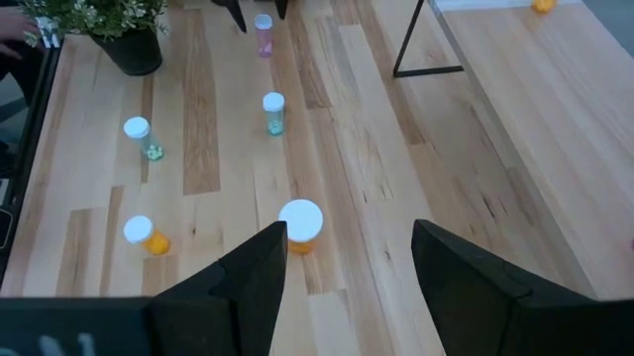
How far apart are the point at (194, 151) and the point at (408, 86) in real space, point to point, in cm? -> Roughly 34.3 centimetres in a straight line.
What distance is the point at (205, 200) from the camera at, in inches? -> It's 15.8 inches away.
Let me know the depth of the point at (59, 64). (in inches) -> Estimated at 19.2 inches.
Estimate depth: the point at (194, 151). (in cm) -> 43.2 centimetres, roughly.
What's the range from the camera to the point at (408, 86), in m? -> Somewhere near 0.518 metres.
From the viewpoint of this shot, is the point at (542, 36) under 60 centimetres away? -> yes
